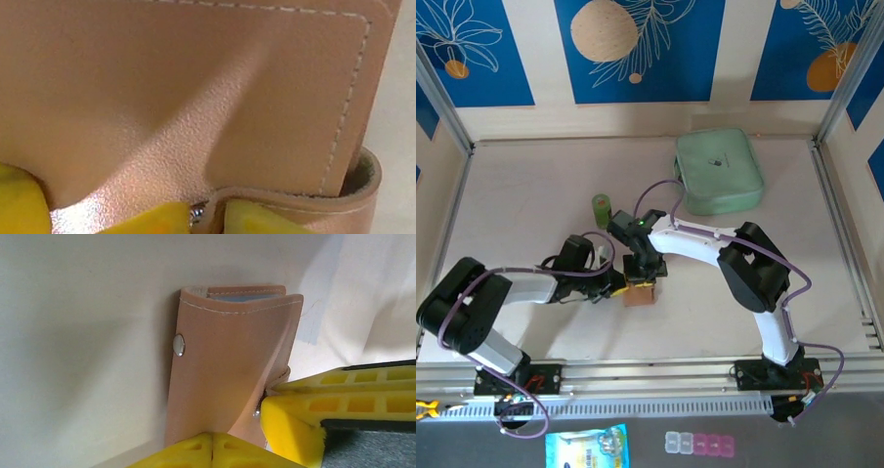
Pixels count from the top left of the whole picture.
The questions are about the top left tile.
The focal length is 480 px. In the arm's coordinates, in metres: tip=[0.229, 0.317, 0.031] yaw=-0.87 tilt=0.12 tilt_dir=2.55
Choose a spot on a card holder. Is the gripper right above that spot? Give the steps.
Card holder: at (167, 72)
Spot straight below the gripper: (216, 167)
Gap right in the picture ~ -0.007 m
Gap up in the picture ~ 0.035 m
Picture right, in the arm's axes = (cos(yaw), sin(yaw)) = (cos(-0.87), sin(-0.87)) = (0.645, -0.764)
Picture up, in the arm's axes = (-sin(yaw), cos(yaw)) = (0.764, 0.645)
Move = gap right * picture right + gap up * picture up = -0.007 * (0.645, -0.764) + 0.035 * (0.764, 0.645) = (0.022, 0.028) m
Goal = tip + move = (0.229, 0.317) + (0.022, 0.028) = (0.251, 0.345) m
Distance to move = sqrt(0.022**2 + 0.028**2) = 0.036 m
Lined up (within 0.02 m)? 0.036 >= 0.02, so no
